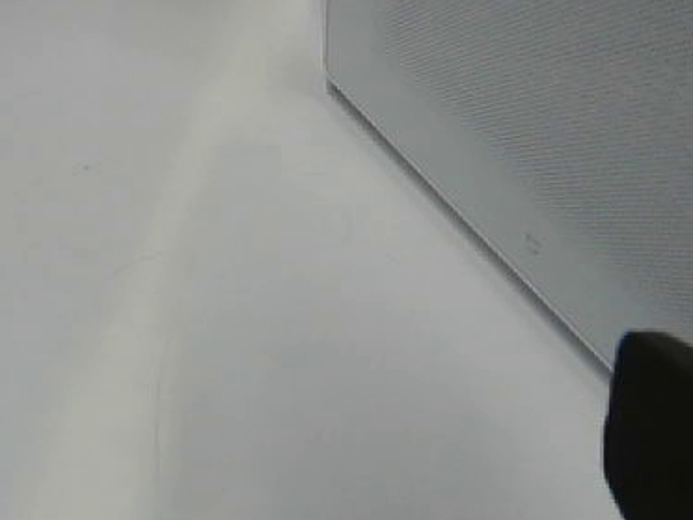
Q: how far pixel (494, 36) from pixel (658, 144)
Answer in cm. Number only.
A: 8.8
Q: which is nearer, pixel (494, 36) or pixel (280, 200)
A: pixel (494, 36)
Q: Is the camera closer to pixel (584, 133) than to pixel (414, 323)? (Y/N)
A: Y.
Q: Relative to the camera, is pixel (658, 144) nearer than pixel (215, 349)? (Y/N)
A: Y.
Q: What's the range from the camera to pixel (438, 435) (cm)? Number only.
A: 40.7
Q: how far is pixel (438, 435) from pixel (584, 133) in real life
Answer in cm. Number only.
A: 14.1
